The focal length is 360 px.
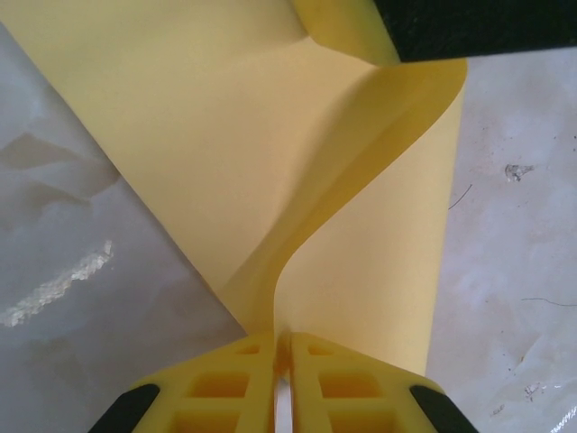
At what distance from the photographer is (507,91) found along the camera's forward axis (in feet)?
0.378

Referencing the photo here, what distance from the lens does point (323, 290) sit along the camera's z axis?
0.095 m

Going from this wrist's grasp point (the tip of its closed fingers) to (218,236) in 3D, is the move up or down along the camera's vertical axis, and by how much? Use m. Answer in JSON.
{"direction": "up", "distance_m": 0.030}

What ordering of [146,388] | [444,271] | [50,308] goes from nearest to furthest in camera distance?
[146,388] < [50,308] < [444,271]

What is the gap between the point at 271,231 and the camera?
9.4cm

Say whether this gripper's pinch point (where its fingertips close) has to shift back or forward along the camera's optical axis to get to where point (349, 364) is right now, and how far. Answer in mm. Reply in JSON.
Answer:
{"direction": "back", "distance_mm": 23}

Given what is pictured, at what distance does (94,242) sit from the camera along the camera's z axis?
0.086 meters

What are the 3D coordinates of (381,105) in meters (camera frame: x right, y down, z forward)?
(0.027, -0.031, 0.098)

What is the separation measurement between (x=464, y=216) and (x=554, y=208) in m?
0.039

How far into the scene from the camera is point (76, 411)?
8.9 cm

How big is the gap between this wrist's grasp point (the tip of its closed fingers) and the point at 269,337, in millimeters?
11

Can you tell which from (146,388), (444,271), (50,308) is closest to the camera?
(146,388)

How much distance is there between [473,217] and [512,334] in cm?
4.7

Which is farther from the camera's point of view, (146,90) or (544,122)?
(544,122)

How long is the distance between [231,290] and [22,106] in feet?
0.212

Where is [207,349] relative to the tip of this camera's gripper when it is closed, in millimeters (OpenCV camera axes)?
(-21, 1, 2)

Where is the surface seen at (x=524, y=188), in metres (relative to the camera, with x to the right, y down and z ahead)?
(0.083, -0.011, 0.121)

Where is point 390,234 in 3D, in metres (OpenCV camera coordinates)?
(0.030, 0.004, 0.099)

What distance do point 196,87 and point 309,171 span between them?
0.035 meters

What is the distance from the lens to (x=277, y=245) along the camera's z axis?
9.4 centimetres

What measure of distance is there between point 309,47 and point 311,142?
0.080ft

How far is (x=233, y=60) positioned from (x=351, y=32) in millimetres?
31

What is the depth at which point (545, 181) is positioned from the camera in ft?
0.405

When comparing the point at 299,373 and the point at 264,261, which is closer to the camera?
the point at 299,373

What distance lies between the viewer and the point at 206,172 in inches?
3.45

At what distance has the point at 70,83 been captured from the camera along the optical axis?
79 mm

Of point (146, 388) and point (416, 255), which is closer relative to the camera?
point (146, 388)
